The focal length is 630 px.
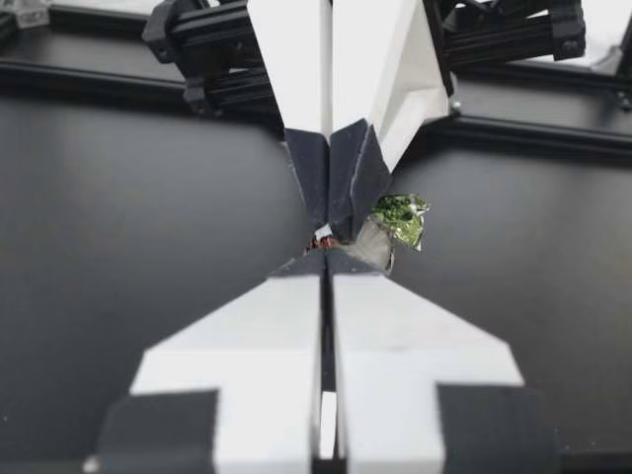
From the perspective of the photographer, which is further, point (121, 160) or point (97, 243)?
point (121, 160)

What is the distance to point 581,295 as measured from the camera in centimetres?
45.8

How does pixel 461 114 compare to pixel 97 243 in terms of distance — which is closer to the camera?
pixel 97 243

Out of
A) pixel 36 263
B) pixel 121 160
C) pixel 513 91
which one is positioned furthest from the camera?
pixel 513 91

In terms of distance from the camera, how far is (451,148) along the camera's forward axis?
60.9cm

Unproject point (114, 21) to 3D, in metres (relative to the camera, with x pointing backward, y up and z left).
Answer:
(-0.770, 0.261, 0.271)

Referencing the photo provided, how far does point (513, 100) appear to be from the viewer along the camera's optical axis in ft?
2.313

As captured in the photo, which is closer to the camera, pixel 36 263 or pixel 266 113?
pixel 36 263

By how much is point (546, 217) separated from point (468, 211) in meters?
0.067

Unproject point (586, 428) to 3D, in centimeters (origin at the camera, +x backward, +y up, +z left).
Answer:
(-36.8, -11.4, -14.7)

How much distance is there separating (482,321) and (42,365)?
0.917 feet

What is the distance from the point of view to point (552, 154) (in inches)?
24.29

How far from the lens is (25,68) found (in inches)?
25.00

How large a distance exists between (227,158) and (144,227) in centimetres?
11.6

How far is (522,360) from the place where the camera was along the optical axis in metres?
0.405

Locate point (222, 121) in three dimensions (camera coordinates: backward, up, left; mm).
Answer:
(-617, 109, 110)

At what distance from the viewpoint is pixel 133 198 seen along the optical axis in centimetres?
50.6

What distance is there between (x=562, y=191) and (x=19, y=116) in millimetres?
508

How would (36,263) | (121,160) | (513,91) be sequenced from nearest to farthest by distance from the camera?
1. (36,263)
2. (121,160)
3. (513,91)

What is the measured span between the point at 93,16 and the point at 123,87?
0.650 ft

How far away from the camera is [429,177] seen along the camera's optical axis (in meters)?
0.567

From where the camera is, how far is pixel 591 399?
38.5cm

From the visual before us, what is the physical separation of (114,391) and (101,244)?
0.446ft
